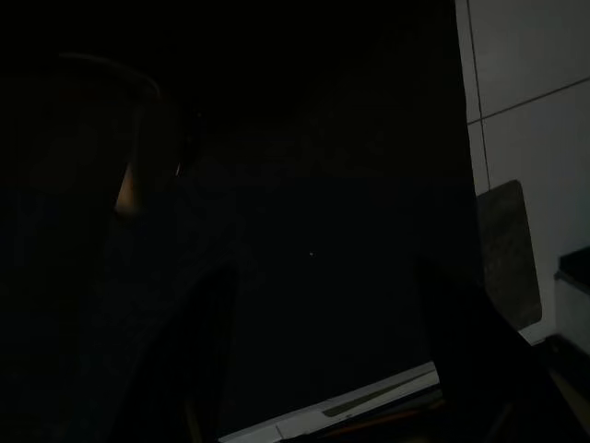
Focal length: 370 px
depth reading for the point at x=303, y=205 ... 35.2 centimeters
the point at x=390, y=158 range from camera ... 35.0 centimeters
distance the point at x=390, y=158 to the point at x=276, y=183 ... 11.0 centimeters
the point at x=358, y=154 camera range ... 34.5 centimeters
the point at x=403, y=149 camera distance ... 35.0 centimeters
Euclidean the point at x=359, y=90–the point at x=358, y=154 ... 5.6 centimeters
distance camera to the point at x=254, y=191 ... 34.1 centimeters
